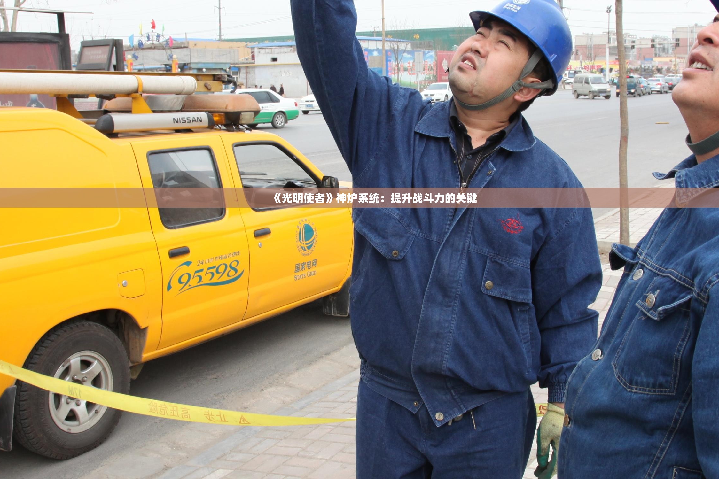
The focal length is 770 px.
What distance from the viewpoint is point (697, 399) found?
1.21 m

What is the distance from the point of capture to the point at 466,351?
7.04 ft

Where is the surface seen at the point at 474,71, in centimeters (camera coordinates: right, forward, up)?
(36, 236, 53)

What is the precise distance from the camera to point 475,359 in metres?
2.15

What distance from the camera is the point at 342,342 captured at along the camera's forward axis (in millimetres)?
6439

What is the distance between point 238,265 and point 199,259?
37cm

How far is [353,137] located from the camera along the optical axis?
2.34 m

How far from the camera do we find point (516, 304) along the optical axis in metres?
2.24

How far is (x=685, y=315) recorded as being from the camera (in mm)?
1283

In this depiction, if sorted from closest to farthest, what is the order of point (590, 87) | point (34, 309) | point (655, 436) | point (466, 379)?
point (655, 436)
point (466, 379)
point (34, 309)
point (590, 87)

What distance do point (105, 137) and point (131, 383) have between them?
1868 millimetres

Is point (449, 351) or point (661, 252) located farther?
point (449, 351)

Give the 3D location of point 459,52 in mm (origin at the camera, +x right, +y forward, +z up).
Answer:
(326, 2447, 606)

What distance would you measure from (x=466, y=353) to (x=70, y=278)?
2961 mm

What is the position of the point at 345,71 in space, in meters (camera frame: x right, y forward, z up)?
(-0.04, 2.17, 0.48)

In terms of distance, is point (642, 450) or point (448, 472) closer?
point (642, 450)

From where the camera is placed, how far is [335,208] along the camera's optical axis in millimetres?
6402

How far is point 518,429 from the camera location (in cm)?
225

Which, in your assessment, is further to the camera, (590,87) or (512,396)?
(590,87)

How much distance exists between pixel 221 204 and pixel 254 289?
2.27 feet

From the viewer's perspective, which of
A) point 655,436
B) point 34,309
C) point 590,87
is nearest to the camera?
point 655,436

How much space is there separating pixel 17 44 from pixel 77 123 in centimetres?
548

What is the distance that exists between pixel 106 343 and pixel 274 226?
159cm
